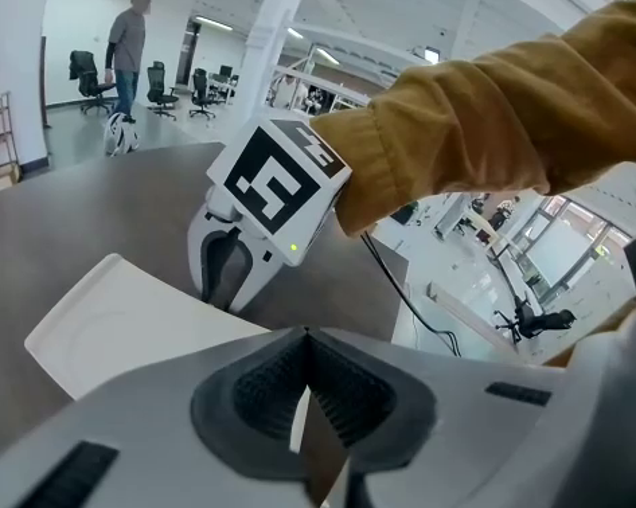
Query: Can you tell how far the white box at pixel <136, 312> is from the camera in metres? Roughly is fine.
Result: Roughly 0.15 meters.
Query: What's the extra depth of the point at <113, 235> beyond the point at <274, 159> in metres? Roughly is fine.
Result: The point at <113, 235> is 0.15 meters farther back.
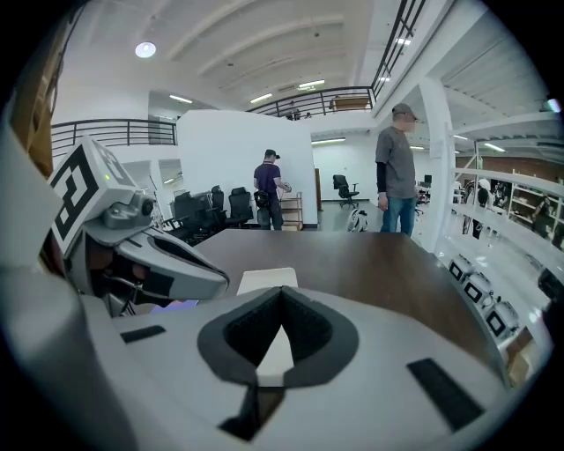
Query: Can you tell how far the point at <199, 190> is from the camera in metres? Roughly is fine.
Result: Roughly 3.56 meters.
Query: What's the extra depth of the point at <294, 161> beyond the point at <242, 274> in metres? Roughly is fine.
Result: The point at <294, 161> is 2.06 meters farther back.
